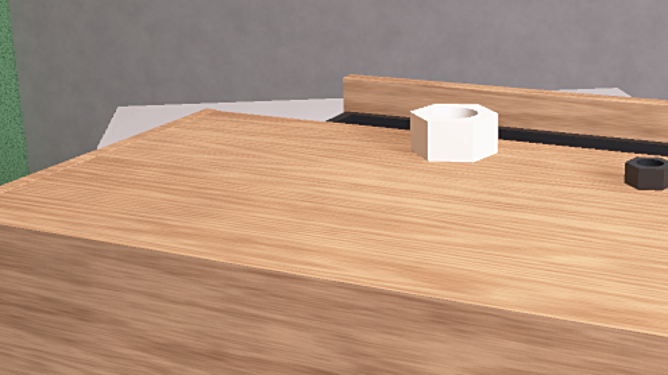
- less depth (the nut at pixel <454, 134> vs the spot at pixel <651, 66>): The nut at pixel <454, 134>.
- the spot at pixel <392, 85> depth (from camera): 29.7 inches.
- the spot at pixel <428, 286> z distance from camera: 14.5 inches.
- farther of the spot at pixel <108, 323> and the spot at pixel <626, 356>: The spot at pixel <108, 323>.
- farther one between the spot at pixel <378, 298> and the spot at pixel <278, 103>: The spot at pixel <278, 103>.
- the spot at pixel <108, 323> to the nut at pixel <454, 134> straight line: 7.4 inches.
